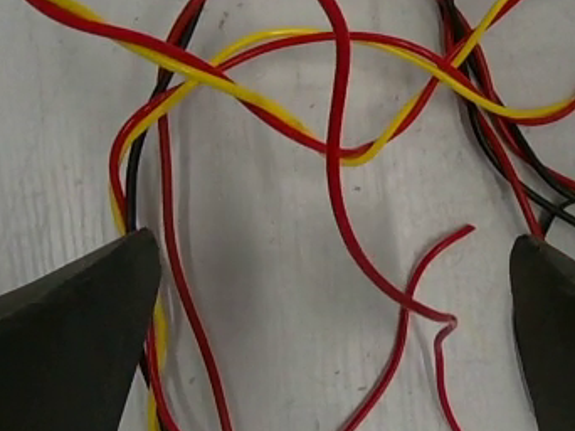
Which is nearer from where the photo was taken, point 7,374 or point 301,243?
point 7,374

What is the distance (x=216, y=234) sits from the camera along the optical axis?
9.14 inches

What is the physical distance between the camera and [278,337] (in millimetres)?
235

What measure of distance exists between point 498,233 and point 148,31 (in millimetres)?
143

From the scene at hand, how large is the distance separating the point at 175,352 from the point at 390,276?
7.9 centimetres

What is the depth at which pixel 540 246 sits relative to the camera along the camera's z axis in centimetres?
13.0

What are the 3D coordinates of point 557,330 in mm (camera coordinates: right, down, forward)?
(48, 21, 115)

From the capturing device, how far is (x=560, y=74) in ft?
0.77

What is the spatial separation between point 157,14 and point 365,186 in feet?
0.31

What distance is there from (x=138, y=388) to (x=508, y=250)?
0.456ft

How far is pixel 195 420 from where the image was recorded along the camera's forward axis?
0.23 metres

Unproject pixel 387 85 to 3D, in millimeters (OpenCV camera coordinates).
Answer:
(36, -47, 233)

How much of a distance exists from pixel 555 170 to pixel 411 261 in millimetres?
63

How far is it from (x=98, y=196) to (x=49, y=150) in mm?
22

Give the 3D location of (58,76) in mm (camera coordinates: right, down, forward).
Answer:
(-76, -47, 228)

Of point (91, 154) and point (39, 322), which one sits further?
point (91, 154)

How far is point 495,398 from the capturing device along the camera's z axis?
0.784ft

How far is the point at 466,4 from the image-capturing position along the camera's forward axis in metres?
0.23

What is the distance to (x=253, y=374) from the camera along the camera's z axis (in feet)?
0.77

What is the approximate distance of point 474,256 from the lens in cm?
23.7

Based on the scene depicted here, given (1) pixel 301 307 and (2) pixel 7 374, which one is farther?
(1) pixel 301 307
